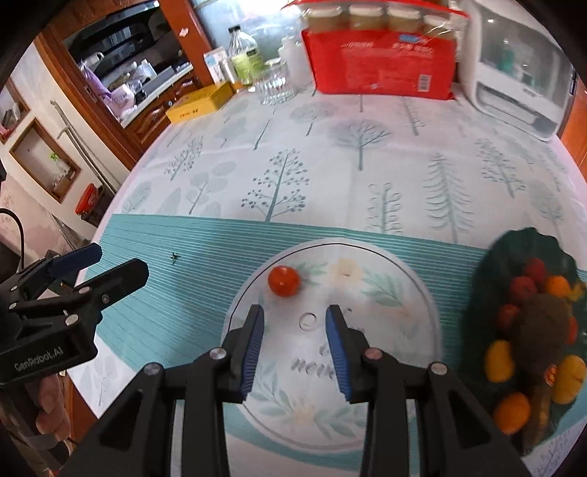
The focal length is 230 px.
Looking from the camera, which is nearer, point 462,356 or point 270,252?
point 462,356

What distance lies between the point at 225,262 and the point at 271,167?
0.482 feet

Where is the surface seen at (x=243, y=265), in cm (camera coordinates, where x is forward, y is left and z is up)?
(23.4, 5.4, -1.4)

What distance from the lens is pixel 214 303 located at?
8.73 inches

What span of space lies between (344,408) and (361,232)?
166mm

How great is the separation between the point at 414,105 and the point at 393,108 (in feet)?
0.151

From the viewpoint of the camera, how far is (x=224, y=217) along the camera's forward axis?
0.271 metres

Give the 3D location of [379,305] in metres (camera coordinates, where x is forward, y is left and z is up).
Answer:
(0.183, -0.075, -0.046)

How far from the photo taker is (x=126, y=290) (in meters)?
0.102

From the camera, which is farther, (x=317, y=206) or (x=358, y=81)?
(x=358, y=81)

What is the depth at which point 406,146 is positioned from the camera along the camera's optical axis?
25.8cm

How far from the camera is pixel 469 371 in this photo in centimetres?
12.8

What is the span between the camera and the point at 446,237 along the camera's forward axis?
0.192 metres

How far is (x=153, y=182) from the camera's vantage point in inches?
14.62

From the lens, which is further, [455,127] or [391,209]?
[455,127]

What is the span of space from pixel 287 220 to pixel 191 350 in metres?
0.177

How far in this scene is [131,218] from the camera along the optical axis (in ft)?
1.115

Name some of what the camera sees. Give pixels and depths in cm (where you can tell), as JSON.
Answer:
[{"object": "dark green scalloped dish", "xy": [514, 246]}, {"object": "brown hairy coconut", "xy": [543, 323]}, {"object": "white floral plate", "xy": [306, 379], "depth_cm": 16.9}, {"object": "small red tomato", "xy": [283, 281], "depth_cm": 19.1}]
